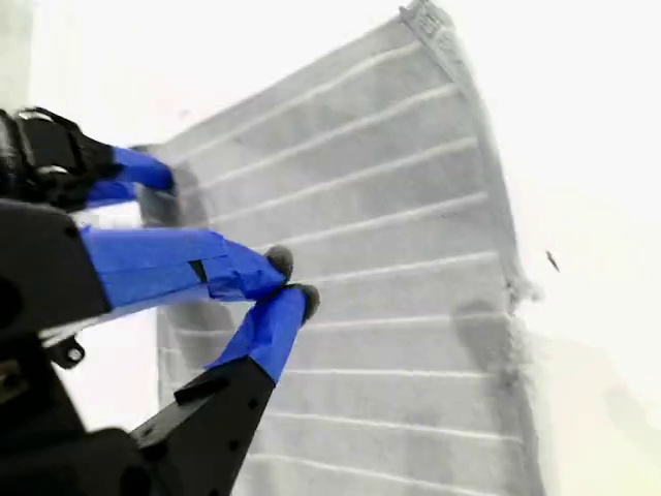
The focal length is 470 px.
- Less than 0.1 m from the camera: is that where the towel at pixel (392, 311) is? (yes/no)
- no
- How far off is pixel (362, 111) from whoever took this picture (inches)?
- 9.4 in
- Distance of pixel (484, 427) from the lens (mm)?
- 204 mm
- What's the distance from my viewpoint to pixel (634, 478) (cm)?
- 17.2 cm
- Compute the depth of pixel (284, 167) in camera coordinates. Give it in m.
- 0.274 m
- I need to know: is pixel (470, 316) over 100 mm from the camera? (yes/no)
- yes
